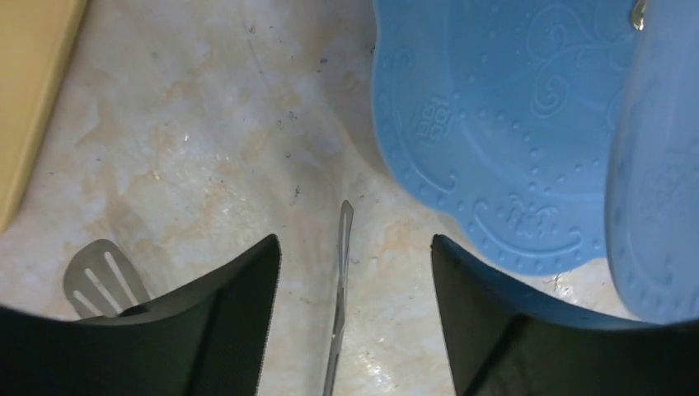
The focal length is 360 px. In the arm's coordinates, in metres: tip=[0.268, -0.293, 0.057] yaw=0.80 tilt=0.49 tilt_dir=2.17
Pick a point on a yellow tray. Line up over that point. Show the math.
Yellow tray: at (39, 22)
Where the gripper would land: (347, 204)
Offset right in the picture ≈ -0.120 m
Offset up in the picture ≈ 0.085 m
Picture right, in the arm's axes = (cos(yaw), sin(yaw)) = (cos(0.80), sin(0.80)) = (0.697, 0.717)
Picture up, in the arm's axes = (-sin(yaw), cos(yaw)) = (-0.717, 0.697)
Move = offset right · picture right + offset up · picture up = -0.120 · (0.697, 0.717) + 0.085 · (-0.717, 0.697) = (-0.145, -0.027) m
New position = tip + move = (0.268, -0.293) + (-0.145, -0.027) = (0.123, -0.320) m
Distance to move = √((-0.145)² + (-0.027)²) = 0.147 m
Lined up before moving (within 0.02 m)? 0.147 ≥ 0.02, so no
